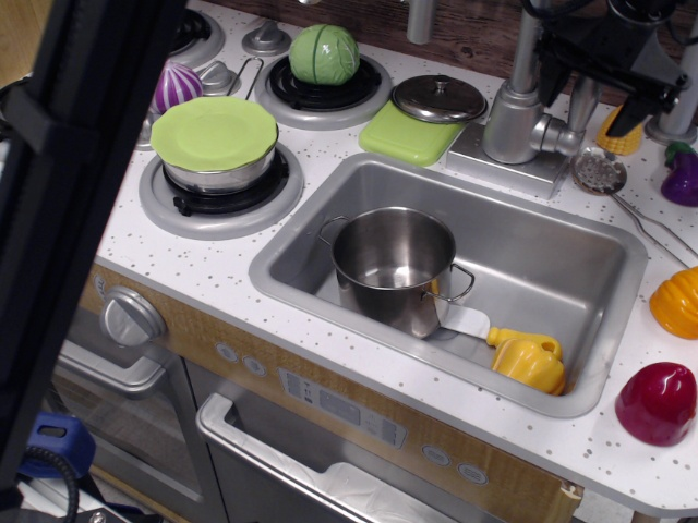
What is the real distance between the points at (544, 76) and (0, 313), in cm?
41.1
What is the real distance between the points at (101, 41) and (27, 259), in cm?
5.4
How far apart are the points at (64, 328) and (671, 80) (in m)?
0.400
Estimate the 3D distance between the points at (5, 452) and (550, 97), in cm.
42.7
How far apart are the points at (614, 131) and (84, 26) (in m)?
0.420
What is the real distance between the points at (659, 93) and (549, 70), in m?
0.074
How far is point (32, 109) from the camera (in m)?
0.153
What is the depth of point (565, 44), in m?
0.452
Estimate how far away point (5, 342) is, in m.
0.164
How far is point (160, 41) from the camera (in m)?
0.153
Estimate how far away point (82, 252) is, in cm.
16.7
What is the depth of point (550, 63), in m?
0.459
